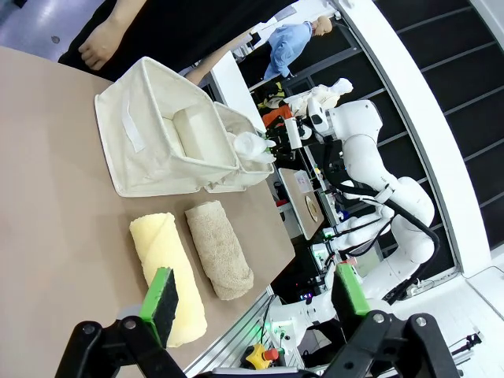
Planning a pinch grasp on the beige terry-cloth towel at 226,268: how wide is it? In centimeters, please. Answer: about 8.8 centimeters
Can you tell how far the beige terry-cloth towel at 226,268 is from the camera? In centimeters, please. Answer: about 55.9 centimeters
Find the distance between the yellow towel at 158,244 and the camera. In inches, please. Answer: about 16.4 inches
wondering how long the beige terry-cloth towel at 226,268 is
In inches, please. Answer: about 8.1 inches
